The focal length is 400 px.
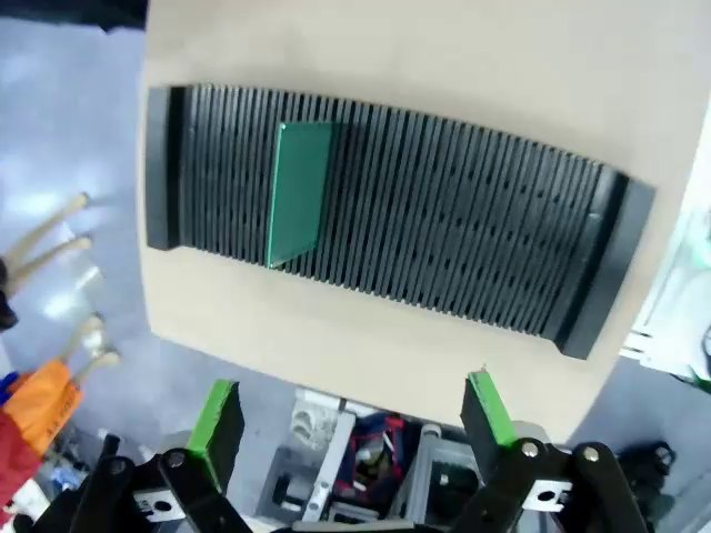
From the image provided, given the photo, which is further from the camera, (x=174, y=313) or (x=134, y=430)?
(x=134, y=430)

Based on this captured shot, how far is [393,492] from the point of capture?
1.59 meters

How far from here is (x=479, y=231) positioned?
1.132 ft

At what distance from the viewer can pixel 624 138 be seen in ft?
0.97

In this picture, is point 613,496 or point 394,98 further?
point 394,98

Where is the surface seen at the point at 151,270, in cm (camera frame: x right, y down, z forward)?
(-26.3, -0.3, 47.9)

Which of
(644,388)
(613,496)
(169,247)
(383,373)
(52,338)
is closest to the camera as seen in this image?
(613,496)

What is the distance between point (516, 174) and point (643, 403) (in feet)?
4.82

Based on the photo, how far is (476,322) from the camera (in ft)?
1.31

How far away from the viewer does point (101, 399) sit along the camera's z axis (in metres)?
2.14

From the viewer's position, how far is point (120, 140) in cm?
137.7

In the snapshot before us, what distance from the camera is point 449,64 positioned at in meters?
0.31

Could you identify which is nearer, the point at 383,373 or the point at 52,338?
the point at 383,373

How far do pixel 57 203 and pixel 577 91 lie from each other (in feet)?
7.00

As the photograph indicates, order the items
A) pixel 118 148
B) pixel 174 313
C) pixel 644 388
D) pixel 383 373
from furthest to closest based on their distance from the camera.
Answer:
pixel 118 148, pixel 644 388, pixel 174 313, pixel 383 373

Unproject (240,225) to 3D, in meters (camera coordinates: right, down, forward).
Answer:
(-0.116, -0.048, 0.399)

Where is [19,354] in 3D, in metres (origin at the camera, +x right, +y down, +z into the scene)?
(-2.549, 0.624, 2.258)

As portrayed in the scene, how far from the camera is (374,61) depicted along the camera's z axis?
1.071 feet

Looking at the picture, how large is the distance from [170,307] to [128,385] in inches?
75.71

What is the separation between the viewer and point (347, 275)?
15.61 inches

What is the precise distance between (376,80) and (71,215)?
188.2 cm

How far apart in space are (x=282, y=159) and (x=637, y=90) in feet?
1.05

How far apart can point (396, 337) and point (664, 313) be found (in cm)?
43.8
